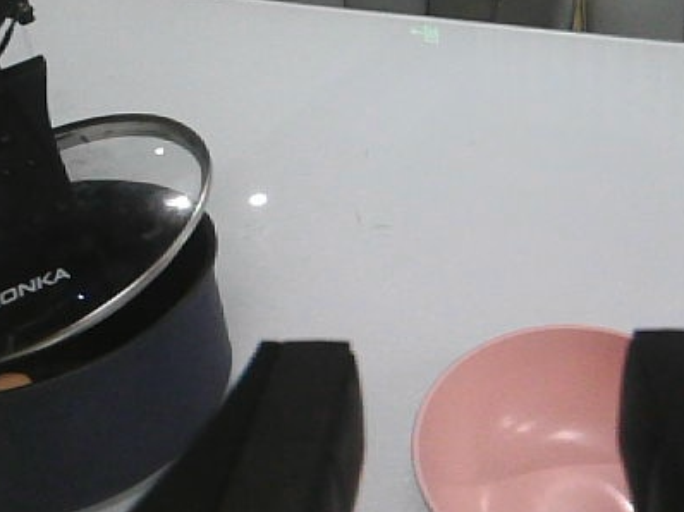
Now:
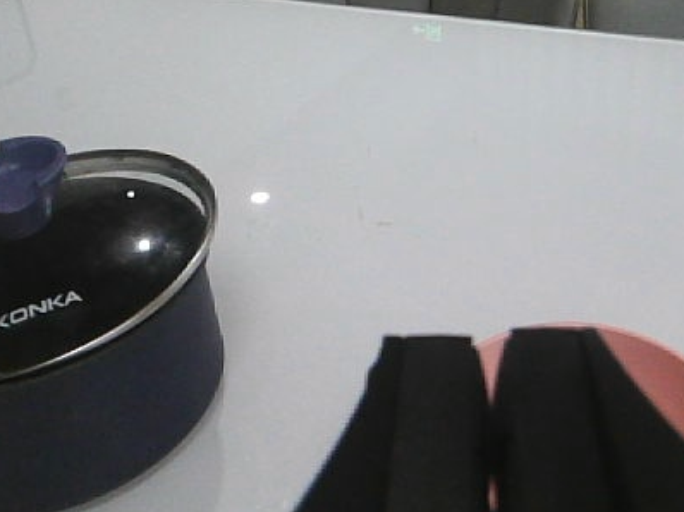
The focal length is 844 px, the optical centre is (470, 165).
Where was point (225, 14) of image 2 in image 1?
[223, 16]
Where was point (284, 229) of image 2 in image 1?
[282, 231]
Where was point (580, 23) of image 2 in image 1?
[577, 24]
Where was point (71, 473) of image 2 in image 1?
[69, 477]
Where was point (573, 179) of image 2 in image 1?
[571, 181]
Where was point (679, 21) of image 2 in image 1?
[677, 22]
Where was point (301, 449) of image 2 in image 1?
hidden
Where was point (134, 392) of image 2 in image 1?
[133, 396]
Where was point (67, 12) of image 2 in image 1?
[65, 15]
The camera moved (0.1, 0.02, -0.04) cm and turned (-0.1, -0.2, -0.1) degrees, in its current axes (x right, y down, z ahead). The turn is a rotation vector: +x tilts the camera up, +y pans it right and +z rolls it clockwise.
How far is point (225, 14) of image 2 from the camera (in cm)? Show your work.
Same point in image 1: (223, 16)
Lens distortion: small
With the camera's turn undone = (223, 16) rotated by (0.1, 0.2, 0.1) degrees = (226, 14)
Disparity in x = 226 − 225 = 1 px, too small to triangulate
Estimated depth ≈ 96.9 cm
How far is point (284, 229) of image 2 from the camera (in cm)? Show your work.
Same point in image 1: (282, 231)
Lens distortion: small
With the camera's turn undone = (282, 231) rotated by (0.1, 0.2, 0.1) degrees = (285, 229)
Disparity in x = 285 − 284 = 1 px, too small to triangulate
Estimated depth ≈ 58.8 cm
